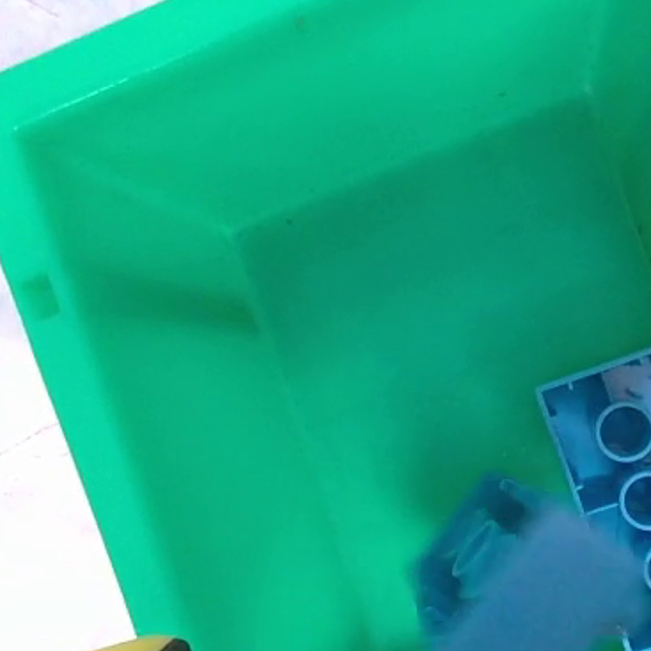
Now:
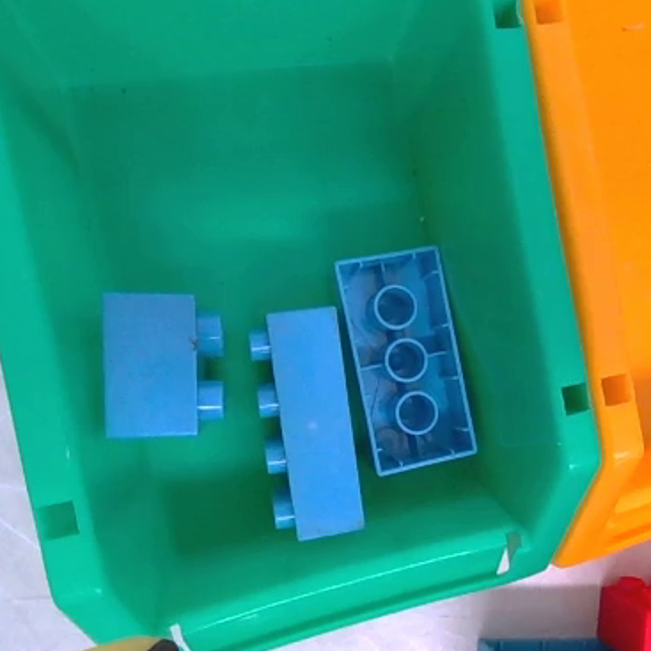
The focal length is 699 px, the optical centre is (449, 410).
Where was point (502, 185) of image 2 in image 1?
out of view
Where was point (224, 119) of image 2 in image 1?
[397, 224]
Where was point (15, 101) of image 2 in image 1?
[132, 314]
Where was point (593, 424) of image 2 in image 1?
out of view
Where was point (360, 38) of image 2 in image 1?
[540, 82]
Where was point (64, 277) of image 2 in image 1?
[219, 493]
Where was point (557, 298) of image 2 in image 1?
out of view
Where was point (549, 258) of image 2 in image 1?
out of view
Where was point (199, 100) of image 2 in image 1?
[366, 209]
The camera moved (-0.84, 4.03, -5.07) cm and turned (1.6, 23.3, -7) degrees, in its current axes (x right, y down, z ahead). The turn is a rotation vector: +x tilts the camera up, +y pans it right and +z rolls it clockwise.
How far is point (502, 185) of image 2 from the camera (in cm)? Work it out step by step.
In image 1: out of view, so can't triangulate
Depth by eye ≈ 16.4 cm
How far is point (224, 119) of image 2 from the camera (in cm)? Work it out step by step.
In image 1: (397, 224)
Lens distortion: small
Corrected for the turn = (397, 224) rotated by (-1.6, -23.3, 7) degrees = (113, 200)
Shift in x = 113 - 224 = -111 px
Pixels from centre = 113 - 449 = -336 px
Depth = (focal length * move right - pixels from centre * move ahead) / shift = (699 * (-0.84) - (-336) * (-5.07)) / (-111) = (-587.16 - 1703.52) / (-111) = -2290.68 / (-111) = 20.6 cm
